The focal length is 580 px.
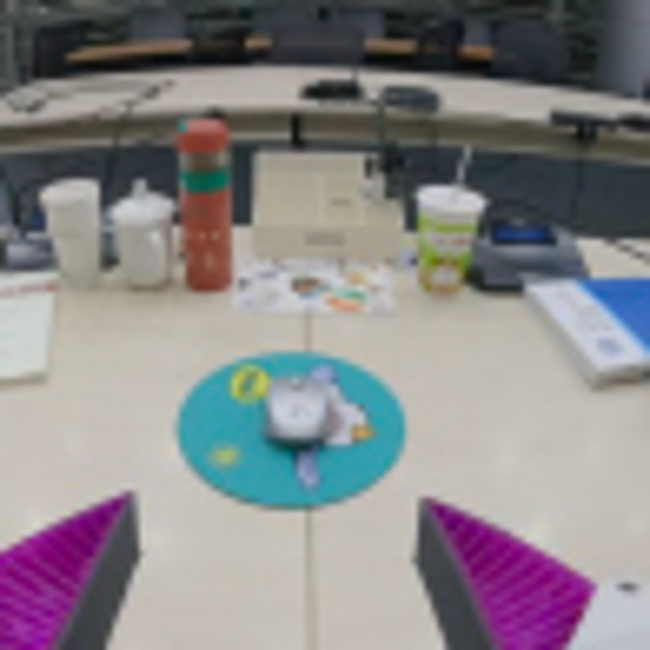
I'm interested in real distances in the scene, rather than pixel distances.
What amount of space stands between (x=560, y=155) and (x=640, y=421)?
1.519 meters

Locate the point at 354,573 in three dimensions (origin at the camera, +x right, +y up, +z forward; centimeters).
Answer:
(2.6, -19.3, 42.1)

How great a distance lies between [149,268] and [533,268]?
21.27 inches

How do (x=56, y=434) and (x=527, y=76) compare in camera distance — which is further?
(x=527, y=76)

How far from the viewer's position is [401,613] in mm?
391

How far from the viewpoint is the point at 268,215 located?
85.4 cm

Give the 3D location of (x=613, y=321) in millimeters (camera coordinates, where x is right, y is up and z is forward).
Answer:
(379, 0, 695)

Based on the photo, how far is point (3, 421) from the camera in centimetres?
52.9

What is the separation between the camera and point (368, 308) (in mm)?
749

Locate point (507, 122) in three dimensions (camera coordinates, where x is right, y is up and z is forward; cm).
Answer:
(61.6, 66.0, 178.3)

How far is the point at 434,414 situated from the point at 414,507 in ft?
0.416

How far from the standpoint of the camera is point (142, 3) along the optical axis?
4.295 m

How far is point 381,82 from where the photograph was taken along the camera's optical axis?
2.249 m

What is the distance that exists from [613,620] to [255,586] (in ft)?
1.184

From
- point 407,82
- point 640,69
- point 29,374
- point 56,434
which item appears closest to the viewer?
point 56,434

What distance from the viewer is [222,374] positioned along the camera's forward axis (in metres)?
0.618

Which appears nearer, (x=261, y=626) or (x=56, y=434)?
(x=261, y=626)

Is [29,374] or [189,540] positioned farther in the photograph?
[29,374]

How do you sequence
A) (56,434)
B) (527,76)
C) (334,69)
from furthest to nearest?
(527,76) → (334,69) → (56,434)

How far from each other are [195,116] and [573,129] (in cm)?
127.8

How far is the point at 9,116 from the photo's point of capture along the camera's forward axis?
5.820 ft

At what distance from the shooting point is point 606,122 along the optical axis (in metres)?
1.800

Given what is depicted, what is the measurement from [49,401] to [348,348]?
34.0 centimetres
